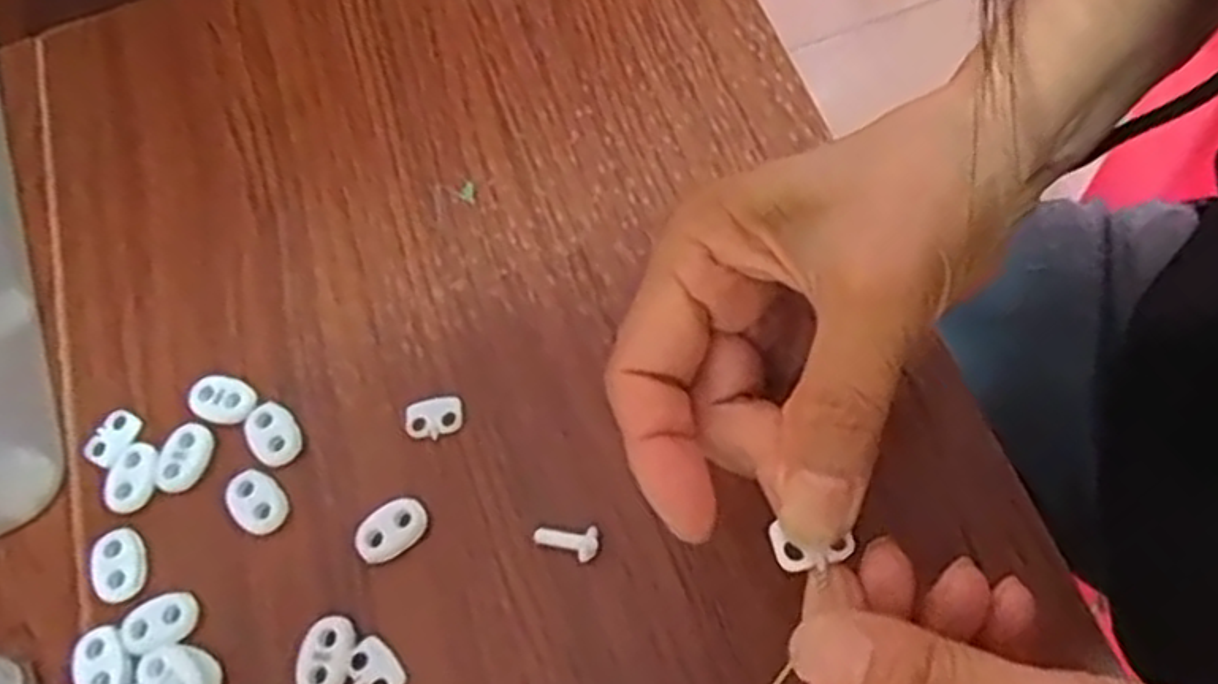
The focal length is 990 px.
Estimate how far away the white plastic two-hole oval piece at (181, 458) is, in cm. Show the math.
Endpoints: (196, 422), (172, 494)
True size ≈ 2.5 cm
Size in the image = √((196 - 172)² + (494 - 422)²) = 76 px
Distance from the camera = focal length · true size / size in the image = 990 · 2.5 / 76 = 32.6 cm
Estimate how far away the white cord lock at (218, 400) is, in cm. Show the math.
Endpoints: (187, 400), (258, 400)
True size ≈ 2.5 cm
Size in the image = 258 - 187 = 71 px
Distance from the camera = focal length · true size / size in the image = 990 · 2.5 / 71 = 34.9 cm
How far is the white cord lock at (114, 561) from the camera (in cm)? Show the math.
Endpoints: (118, 528), (118, 604)
True size ≈ 2.4 cm
Size in the image = 604 - 528 = 76 px
Distance from the camera = focal length · true size / size in the image = 990 · 2.4 / 76 = 31.3 cm
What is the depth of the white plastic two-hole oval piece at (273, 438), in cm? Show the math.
Endpoints: (256, 407), (291, 462)
True size ≈ 2.2 cm
Size in the image = √((291 - 256)² + (462 - 407)²) = 65 px
Distance from the camera = focal length · true size / size in the image = 990 · 2.2 / 65 = 33.5 cm
